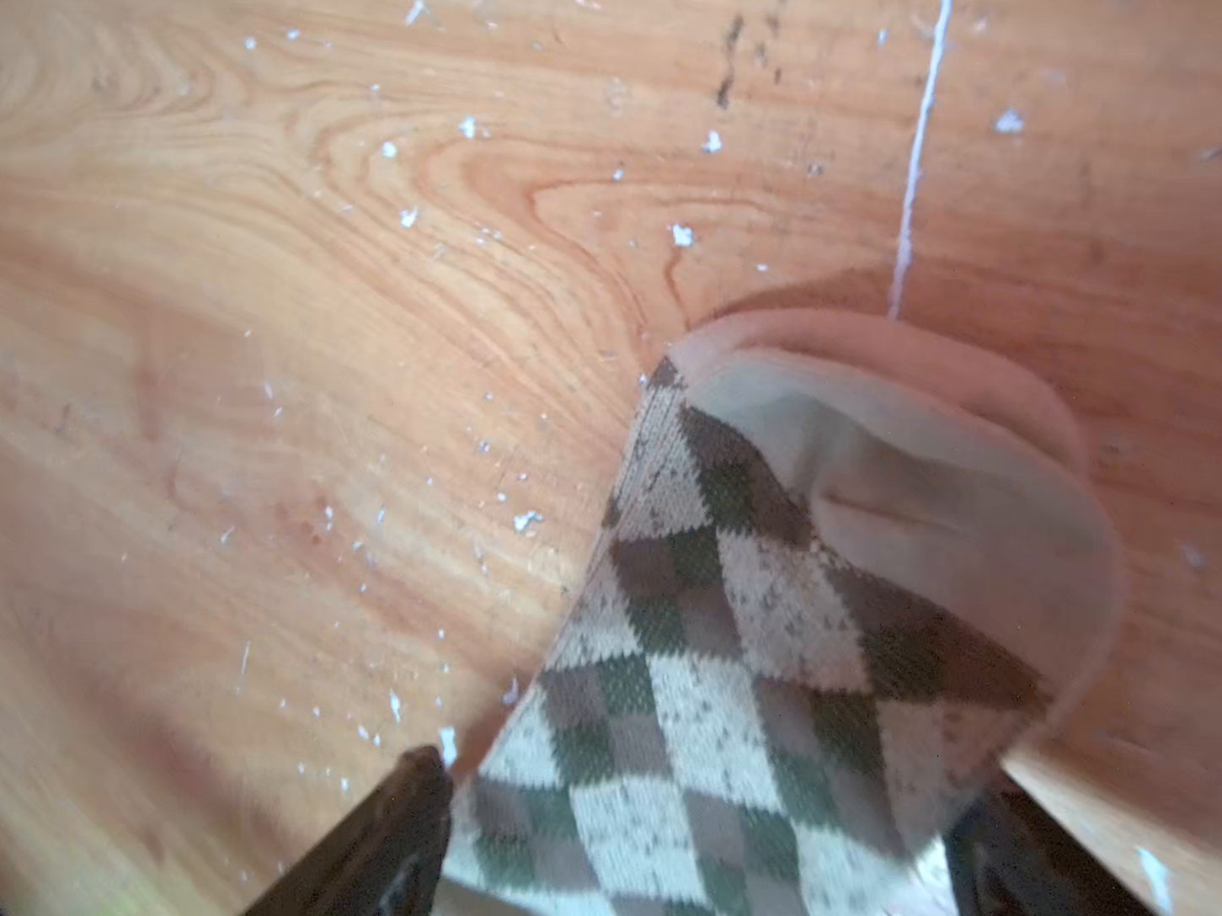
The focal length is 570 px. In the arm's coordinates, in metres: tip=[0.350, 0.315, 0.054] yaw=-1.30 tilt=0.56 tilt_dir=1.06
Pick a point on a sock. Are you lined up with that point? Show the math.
Sock: pixel (695, 659)
Spot straight below the gripper: (726, 717)
Gap right in the image ≈ -0.007 m
Gap up in the image ≈ 0.009 m
Image right, in the arm's axes = (cos(yaw), sin(yaw)) = (cos(-1.30), sin(-1.30)) = (0.267, -0.964)
Image up, in the arm's axes = (-sin(yaw), cos(yaw)) = (0.964, 0.267)
Move = gap right · image right + gap up · image up = -0.007 · (0.267, -0.964) + 0.009 · (0.964, 0.267) = (0.007, 0.009) m
Goal = tip + move = (0.350, 0.315) + (0.007, 0.009) = (0.357, 0.324) m
Distance to move = √(0.007² + 0.009²) = 0.011 m
Lined up (within 0.02 m)? 0.011 < 0.02, so yes
